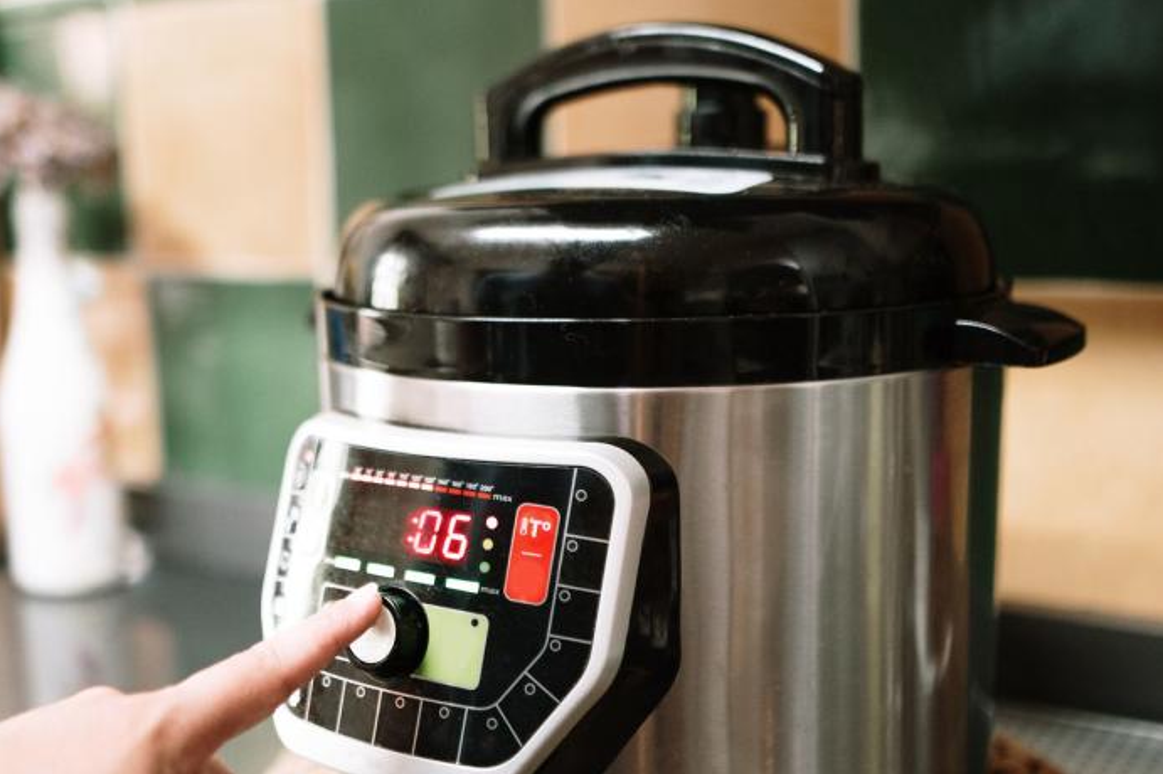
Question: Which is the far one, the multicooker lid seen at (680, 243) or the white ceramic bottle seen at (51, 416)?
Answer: white ceramic bottle

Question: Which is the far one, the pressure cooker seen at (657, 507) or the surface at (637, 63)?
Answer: surface at (637, 63)

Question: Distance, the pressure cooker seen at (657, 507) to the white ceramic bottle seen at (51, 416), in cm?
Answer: 68.2

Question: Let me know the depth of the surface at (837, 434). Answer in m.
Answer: 0.702

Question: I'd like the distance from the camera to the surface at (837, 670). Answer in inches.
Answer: 28.2

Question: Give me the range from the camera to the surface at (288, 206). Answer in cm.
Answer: 130.5

